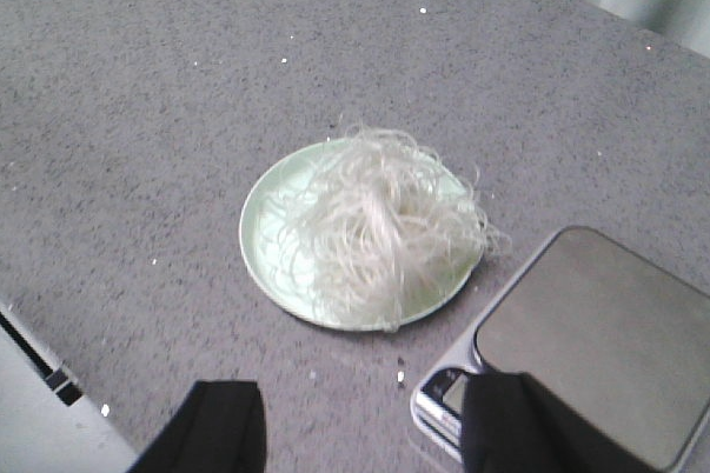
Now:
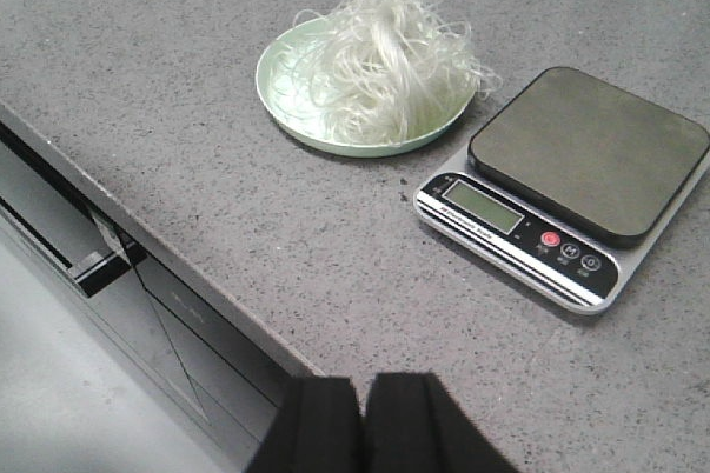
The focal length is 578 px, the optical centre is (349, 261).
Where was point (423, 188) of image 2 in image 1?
[422, 388]
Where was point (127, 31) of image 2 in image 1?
[102, 151]
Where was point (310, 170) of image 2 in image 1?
[297, 344]
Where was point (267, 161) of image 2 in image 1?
[251, 333]
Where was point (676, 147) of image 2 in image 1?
[706, 343]
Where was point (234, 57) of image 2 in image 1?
[218, 187]
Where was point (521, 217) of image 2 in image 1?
hidden
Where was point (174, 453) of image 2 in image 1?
out of view
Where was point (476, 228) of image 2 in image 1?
hidden
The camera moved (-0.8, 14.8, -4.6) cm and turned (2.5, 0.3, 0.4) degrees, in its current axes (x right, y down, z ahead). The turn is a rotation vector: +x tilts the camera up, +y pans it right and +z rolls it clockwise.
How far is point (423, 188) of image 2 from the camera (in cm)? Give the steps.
In image 1: (422, 388)
Lens distortion: small
Corrected for the turn = (422, 388) rotated by (-2.5, -0.3, -0.4) degrees = (421, 414)
Disparity in y = 414 - 188 = 226 px
Pixels from centre = 414 - 261 = 153 px
Depth = (focal length * move down - pixels from centre * move ahead) / disparity = (578 * 14.8 - 153 * (-4.6)) / 226 = (8554.4 - (-703.8)) / 226 = 9258.2 / 226 = 41.0 cm
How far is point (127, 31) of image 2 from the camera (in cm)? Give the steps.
In image 1: (102, 151)
Lens distortion: small
Corrected for the turn = (102, 151) rotated by (-2.5, -0.3, -0.4) degrees = (100, 178)
Disparity in y = 178 - 31 = 147 px
Pixels from centre = 178 - 261 = -83 px
Depth = (focal length * move down - pixels from centre * move ahead) / disparity = (578 * 14.8 - (-83) * (-4.6)) / 147 = (8554.4 - 381.8) / 147 = 8172.6 / 147 = 55.6 cm
